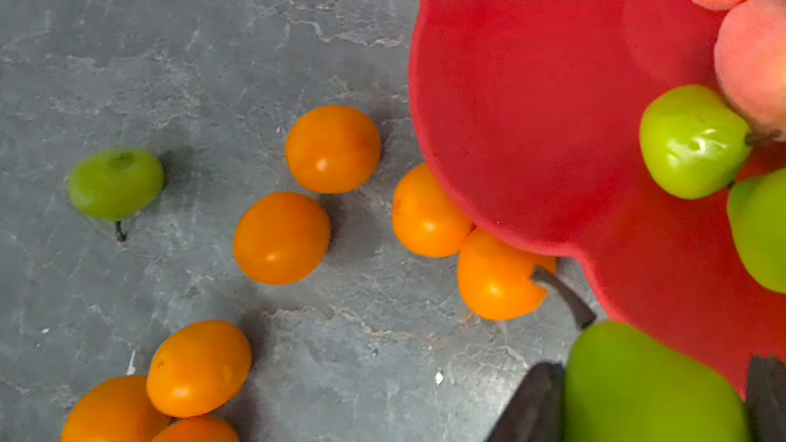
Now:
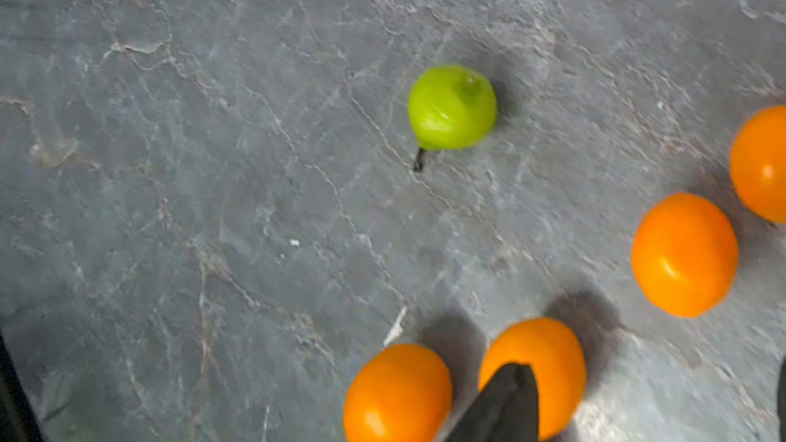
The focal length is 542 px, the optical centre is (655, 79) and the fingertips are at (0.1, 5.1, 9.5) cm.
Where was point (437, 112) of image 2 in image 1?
[85, 191]
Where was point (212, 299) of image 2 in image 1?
out of view
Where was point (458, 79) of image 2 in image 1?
[108, 159]
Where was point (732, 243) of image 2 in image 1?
[321, 218]
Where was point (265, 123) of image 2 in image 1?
[4, 242]
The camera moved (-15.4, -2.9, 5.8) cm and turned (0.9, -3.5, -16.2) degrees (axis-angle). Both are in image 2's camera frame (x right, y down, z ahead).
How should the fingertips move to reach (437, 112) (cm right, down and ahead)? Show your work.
Same point in image 1: (85, 191)
Lens distortion: small
With the camera's turn undone = (85, 191) rotated by (-0.9, 3.5, 16.2) degrees = (141, 43)
Shift in x = 141 − 437 = -296 px
Pixels from centre = 141 − 655 = -514 px
Depth = (focal length × move right − pixels from centre × move ahead) ÷ shift = (542 × (-15.4) − (-514) × 5.8) ÷ (-296) = (-8346.8 − (-2981.2)) ÷ (-296) = -5365.6 ÷ (-296) = 18.1 cm
Right of the camera = (x − centre x) × depth ÷ focal length = (437 − 655) × 18.1 ÷ 542 = -7.3 cm
Down from the camera = (y − centre y) × depth ÷ focal length = (112 − 79) × 18.1 ÷ 542 = 1.1 cm
Offset = (right, down, depth) − fingertips = (-7.3, 1.1, 18.1) − (0.1, 5.1, 9.5) = (-7.4, -4.0, 8.6) cm
Would the fingertips close on that exact spot? no
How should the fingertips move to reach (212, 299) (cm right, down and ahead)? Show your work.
Same point in image 1: out of view, so can't triangulate
Estimated depth ≈ 23.0 cm
Right of the camera ≈ -18.8 cm
Down from the camera ≈ 8.7 cm
Offset = (right, down, depth) − fingertips = (-18.8, 8.7, 23.0) − (0.1, 5.1, 9.5) = (-18.9, 3.6, 13.5) cm
Would the fingertips close on that exact spot? no
